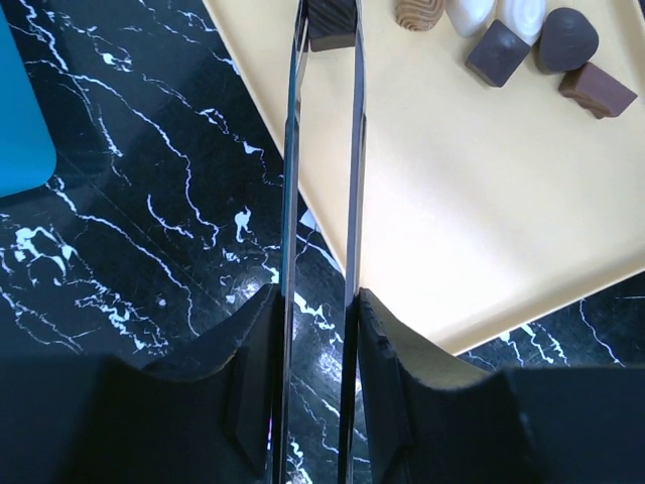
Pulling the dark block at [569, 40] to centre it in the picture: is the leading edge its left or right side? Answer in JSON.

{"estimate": "left"}

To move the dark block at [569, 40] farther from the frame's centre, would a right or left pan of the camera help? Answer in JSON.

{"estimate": "left"}

